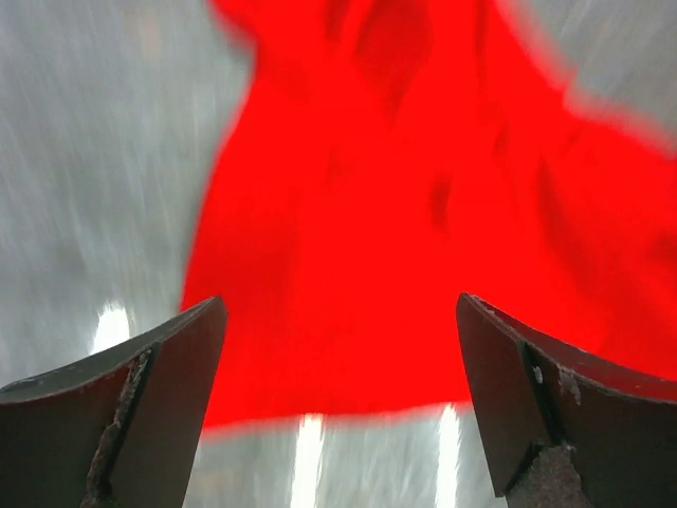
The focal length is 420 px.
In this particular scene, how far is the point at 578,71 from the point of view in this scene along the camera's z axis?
0.37m

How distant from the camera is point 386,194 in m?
0.28

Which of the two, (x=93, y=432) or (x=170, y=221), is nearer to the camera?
(x=93, y=432)

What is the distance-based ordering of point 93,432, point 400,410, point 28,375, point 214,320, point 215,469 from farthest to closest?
1. point 400,410
2. point 215,469
3. point 28,375
4. point 214,320
5. point 93,432

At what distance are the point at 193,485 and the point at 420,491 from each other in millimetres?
146

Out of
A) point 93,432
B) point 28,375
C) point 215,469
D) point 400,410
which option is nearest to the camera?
point 93,432

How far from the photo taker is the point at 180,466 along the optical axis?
0.357 ft

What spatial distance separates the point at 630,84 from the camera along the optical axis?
0.40 metres

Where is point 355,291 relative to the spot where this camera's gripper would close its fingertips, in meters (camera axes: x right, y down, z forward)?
(0.009, 0.005, 0.123)

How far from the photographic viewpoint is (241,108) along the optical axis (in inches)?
10.43

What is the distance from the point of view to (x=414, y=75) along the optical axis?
0.955ft

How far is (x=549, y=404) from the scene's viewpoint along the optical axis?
8.3 centimetres

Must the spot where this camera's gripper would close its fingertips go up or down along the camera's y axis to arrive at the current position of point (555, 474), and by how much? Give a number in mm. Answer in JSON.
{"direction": "down", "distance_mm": 25}

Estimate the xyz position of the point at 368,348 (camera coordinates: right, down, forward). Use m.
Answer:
(0.016, 0.061, 0.271)

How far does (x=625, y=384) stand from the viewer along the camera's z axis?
7.1 centimetres

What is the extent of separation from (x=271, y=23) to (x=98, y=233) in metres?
0.17

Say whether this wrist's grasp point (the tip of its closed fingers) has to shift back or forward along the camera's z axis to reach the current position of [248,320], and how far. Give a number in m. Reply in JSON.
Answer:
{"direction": "forward", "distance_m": 0.099}

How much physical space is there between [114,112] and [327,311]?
0.567ft

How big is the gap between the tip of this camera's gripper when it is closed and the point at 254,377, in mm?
123

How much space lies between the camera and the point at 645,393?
0.211 ft

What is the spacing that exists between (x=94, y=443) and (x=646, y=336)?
41.3cm

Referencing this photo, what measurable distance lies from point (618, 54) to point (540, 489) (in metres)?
0.45

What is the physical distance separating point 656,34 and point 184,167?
1.568ft

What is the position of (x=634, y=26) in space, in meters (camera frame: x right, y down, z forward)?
(0.287, -0.226, 0.408)

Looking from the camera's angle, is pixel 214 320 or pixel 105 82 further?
pixel 105 82

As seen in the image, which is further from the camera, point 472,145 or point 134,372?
point 472,145

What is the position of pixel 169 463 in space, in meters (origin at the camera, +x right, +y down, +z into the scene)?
(-0.044, 0.052, 0.103)
